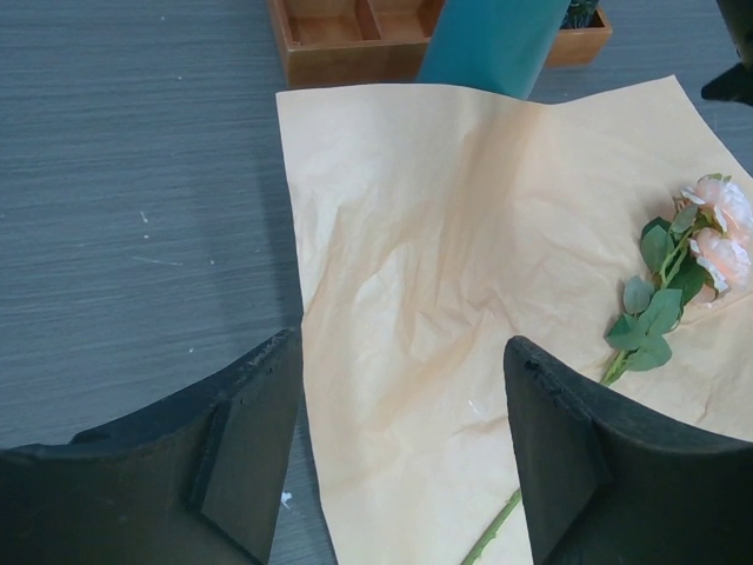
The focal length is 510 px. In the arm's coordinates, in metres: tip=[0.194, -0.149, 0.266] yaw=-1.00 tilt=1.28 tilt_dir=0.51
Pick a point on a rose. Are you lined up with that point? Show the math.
Rose: pixel (715, 194)
Spot straight below the gripper: (332, 435)
Gap right in the image ≈ 0.322 m
Gap up in the image ≈ 0.211 m
Image right, in the arm's axes = (cos(yaw), sin(yaw)) = (cos(-1.00), sin(-1.00)) = (0.540, -0.841)
Image up, in the arm's axes = (-sin(yaw), cos(yaw)) = (0.841, 0.540)
Move = gap right × image right + gap up × image up = 0.322 × (0.540, -0.841) + 0.211 × (0.841, 0.540) = (0.351, -0.157) m
Target = tip + move = (0.194, -0.149) + (0.351, -0.157) = (0.545, -0.306) m
Length of the move = √(0.351² + (-0.157)²) = 0.385 m
Lined up (within 0.02 m)? 0.385 ≥ 0.02, so no
